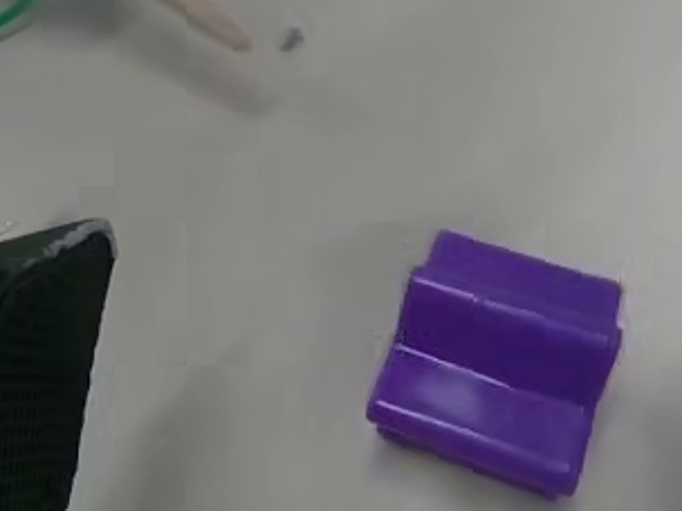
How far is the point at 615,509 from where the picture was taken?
0.406 feet

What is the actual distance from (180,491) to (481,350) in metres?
0.05

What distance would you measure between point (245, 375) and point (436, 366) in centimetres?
3.2

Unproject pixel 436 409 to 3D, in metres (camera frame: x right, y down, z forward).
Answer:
(0.012, 0.020, 0.117)

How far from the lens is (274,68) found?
0.573 feet

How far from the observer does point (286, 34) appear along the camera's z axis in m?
0.18

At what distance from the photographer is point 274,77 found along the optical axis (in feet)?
0.57

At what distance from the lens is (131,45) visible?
0.586 feet

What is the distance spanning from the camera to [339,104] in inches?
6.65

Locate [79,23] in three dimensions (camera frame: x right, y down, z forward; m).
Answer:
(-0.056, -0.049, 0.182)

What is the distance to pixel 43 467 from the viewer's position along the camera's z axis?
8.1 centimetres

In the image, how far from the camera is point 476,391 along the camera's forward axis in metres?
0.12

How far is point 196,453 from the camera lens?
0.13m

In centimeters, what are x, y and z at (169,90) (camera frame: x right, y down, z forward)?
(-3.4, -3.3, 17.1)

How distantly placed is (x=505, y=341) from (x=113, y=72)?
0.330 ft
